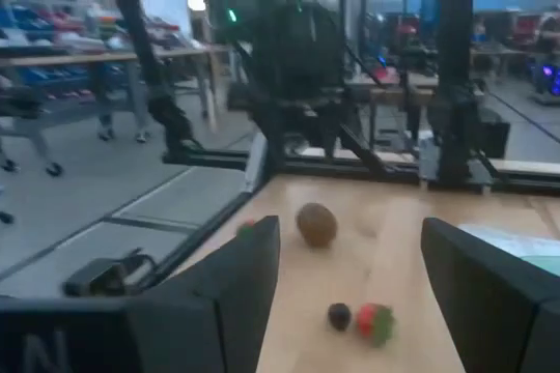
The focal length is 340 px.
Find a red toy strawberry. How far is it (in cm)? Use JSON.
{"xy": [375, 320], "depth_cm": 30.2}
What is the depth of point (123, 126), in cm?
474.2
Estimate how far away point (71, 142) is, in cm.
406.5
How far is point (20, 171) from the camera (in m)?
3.14
